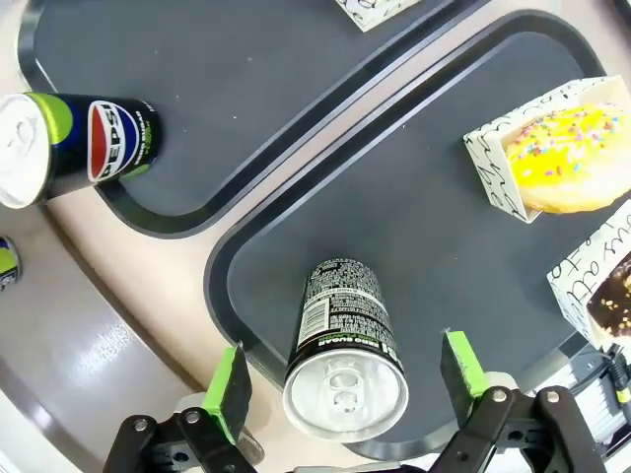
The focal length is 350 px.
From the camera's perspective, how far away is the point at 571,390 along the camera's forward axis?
0.464 meters

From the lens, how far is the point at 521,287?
246mm

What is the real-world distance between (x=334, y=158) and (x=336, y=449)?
0.266 meters

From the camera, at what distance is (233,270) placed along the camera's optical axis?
0.247m

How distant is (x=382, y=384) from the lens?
5.29 inches

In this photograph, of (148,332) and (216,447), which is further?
(148,332)

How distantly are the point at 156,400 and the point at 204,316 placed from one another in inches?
4.54

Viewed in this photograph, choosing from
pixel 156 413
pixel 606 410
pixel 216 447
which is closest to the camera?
pixel 216 447

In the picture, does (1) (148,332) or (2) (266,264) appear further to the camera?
(1) (148,332)

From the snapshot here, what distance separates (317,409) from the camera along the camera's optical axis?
13.6 centimetres

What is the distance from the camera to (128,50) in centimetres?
19.6

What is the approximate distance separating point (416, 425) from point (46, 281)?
365mm

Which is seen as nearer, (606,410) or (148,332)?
(148,332)

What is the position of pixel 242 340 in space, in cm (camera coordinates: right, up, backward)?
(-6.0, -6.4, -25.6)

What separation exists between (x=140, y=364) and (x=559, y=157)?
34.0cm

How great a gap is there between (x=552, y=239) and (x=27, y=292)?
1.533ft

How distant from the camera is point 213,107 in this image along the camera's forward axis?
211mm

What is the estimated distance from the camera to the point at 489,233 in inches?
9.18

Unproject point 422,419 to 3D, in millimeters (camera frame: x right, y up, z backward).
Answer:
(91, -149, -292)

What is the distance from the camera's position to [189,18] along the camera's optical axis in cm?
18.9

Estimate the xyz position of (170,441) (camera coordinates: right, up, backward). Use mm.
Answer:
(-43, -53, -86)

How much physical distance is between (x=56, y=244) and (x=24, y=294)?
8.5cm

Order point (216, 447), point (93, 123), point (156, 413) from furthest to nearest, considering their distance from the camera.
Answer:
point (156, 413) > point (93, 123) > point (216, 447)
